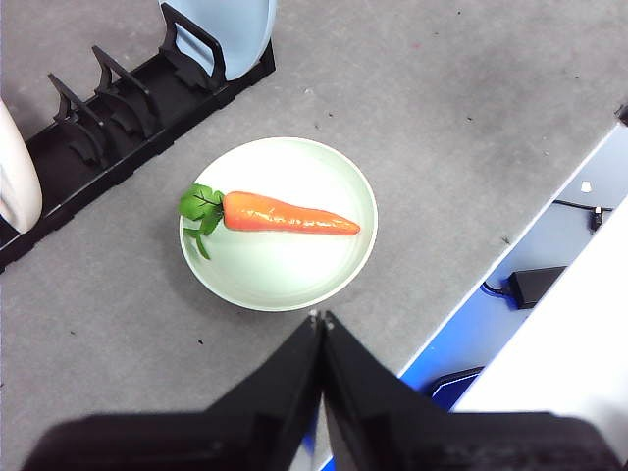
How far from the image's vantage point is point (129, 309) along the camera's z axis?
0.439m

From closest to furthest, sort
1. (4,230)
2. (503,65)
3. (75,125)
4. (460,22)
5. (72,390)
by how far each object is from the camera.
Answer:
(72,390), (4,230), (75,125), (503,65), (460,22)

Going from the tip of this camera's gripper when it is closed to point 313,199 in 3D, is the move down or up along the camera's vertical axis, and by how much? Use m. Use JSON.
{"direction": "up", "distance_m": 0.069}

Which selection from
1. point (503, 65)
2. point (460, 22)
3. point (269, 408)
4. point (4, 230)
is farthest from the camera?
point (460, 22)

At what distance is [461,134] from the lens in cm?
52.3

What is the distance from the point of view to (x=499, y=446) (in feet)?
0.170

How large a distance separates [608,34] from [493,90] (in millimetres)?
196

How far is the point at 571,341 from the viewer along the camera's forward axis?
0.348 metres

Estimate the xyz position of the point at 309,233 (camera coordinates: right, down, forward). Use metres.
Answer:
(-0.012, -0.003, 0.463)

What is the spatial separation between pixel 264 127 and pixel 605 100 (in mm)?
413

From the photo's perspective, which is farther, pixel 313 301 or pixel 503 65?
pixel 503 65

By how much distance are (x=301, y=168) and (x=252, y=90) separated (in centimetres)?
14.4

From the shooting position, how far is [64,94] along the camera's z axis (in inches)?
18.96

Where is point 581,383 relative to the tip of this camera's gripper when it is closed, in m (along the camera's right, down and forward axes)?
(0.194, 0.081, 0.213)

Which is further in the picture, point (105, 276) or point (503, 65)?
point (503, 65)

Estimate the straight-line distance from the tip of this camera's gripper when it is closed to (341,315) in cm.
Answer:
31.2

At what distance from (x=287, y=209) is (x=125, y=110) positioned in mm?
240

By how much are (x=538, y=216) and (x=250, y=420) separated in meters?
0.482

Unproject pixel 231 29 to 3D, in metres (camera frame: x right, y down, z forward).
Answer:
(-0.104, -0.238, 0.516)

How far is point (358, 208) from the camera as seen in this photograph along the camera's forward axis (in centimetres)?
46.3

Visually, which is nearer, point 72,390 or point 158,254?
point 72,390

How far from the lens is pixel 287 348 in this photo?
0.341ft

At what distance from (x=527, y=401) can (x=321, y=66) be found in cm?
45.0

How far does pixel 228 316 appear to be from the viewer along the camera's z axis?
1.425 feet

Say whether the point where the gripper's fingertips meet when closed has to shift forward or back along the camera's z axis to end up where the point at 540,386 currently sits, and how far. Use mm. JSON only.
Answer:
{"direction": "forward", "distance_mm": 210}

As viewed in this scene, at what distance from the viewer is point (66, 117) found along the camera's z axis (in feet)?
1.697

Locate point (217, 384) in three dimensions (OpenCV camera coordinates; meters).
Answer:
(-0.094, 0.135, 0.406)
